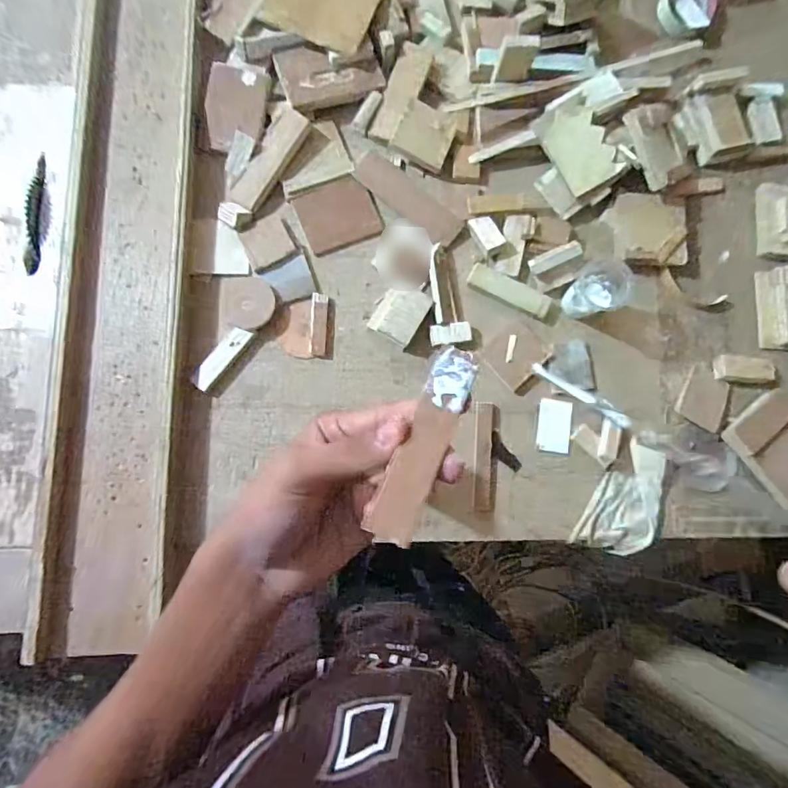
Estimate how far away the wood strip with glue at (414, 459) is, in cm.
23.0
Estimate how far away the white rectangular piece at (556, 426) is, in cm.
68.7
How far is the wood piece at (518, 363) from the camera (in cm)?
68.9
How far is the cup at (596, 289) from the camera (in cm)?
67.7
